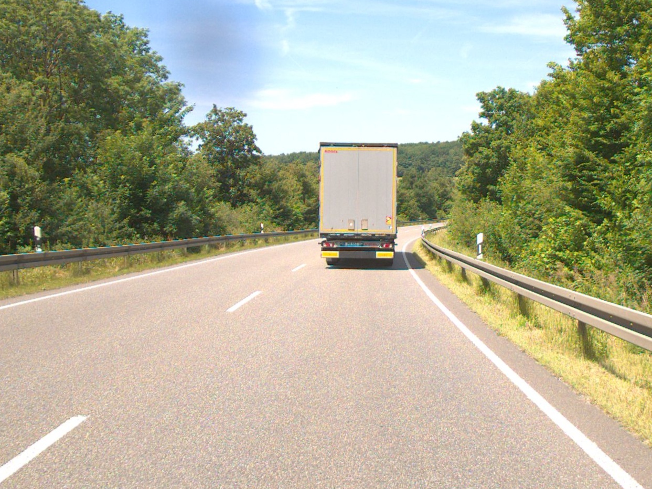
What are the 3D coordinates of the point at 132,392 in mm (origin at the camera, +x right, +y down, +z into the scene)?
(-1735, 1266, 7756)

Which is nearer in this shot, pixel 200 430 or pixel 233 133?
pixel 200 430

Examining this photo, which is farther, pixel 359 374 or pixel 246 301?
pixel 246 301

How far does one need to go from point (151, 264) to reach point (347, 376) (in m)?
21.3

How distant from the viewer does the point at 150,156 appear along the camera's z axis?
132 ft

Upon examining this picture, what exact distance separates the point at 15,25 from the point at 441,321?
32.0 meters

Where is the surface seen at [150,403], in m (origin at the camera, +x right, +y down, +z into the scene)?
(-1.49, 1.28, 7.30)

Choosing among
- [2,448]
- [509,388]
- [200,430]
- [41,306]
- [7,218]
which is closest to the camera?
[2,448]

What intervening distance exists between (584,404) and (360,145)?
19803 mm

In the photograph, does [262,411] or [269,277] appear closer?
[262,411]

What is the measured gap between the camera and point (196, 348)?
1039cm

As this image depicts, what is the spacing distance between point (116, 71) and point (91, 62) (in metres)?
8.11

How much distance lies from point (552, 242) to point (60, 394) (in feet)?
53.5

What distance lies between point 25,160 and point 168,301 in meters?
16.6

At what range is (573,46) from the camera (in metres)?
25.6

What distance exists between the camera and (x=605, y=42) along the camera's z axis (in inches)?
860

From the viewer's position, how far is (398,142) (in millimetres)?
26615

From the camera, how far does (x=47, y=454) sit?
18.6 ft

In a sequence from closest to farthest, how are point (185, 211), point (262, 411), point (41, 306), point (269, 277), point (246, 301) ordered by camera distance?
point (262, 411) < point (41, 306) < point (246, 301) < point (269, 277) < point (185, 211)

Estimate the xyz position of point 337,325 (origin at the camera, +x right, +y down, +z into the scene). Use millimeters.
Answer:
(170, 1155, 12839)

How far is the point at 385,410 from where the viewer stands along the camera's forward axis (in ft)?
22.9

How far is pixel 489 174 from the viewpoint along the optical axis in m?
63.7

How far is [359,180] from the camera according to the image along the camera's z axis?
26668 mm
